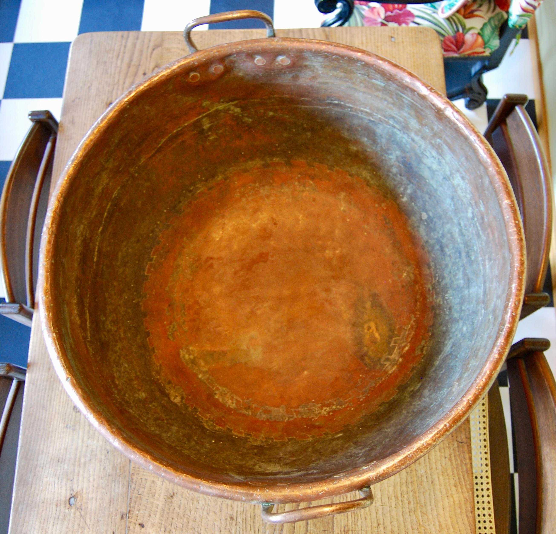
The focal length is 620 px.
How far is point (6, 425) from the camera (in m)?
0.970
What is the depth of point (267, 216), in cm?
103.8
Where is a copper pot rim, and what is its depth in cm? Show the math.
Location: (355, 474)
Edge pixels: (61, 378), (515, 204)
Apparent span = sqrt((515 - 61)^2 + (378 - 204)^2) = 486 px
Actual span ≈ 59.2 cm
Distance = focal length * actual span / apparent span = 620 * 59.2 / 486 = 75.5 cm
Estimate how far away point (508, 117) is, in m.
1.005
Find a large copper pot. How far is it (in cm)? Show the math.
Location: (281, 273)
Edge pixels: (48, 335), (515, 206)
Apparent span = sqrt((515 - 48)^2 + (335 - 206)^2) = 484 px
Actual span ≈ 73.5 cm
Distance = focal length * actual span / apparent span = 620 * 73.5 / 484 = 94.2 cm
